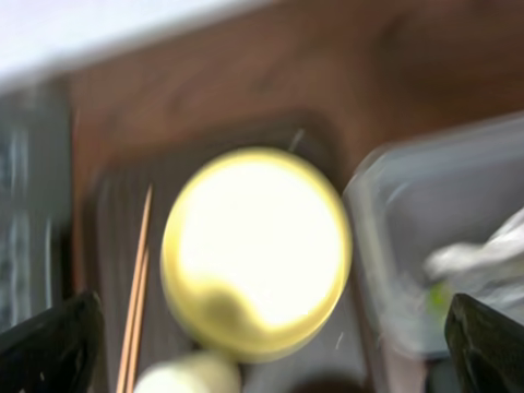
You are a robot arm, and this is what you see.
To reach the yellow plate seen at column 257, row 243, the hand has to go left.
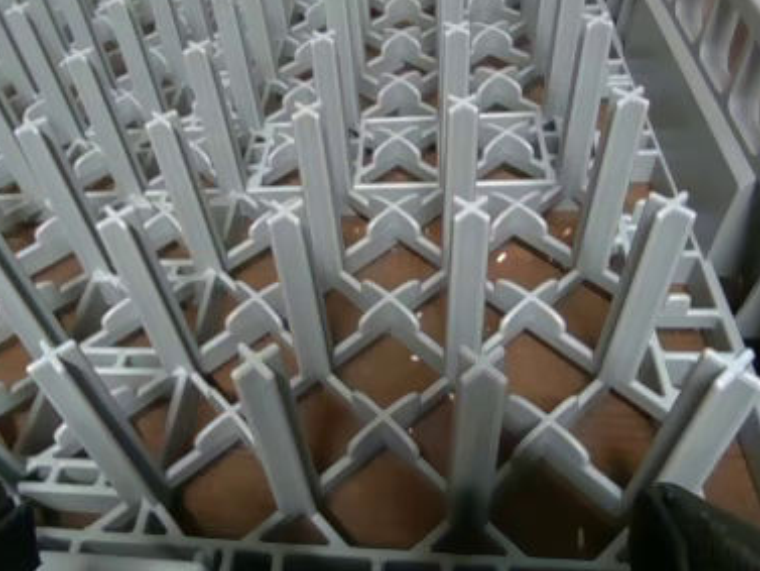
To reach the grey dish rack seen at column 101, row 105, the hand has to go left.
